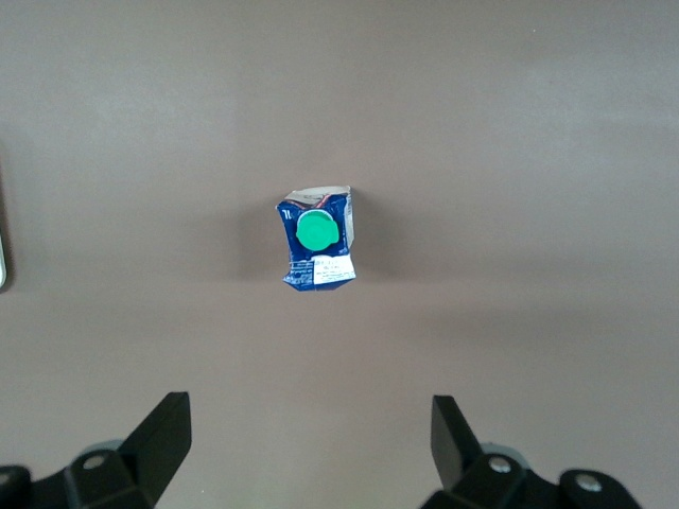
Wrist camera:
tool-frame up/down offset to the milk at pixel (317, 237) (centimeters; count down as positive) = -5.5
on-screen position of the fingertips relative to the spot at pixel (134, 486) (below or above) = above
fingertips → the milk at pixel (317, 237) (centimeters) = 18.6
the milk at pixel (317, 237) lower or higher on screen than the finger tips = higher
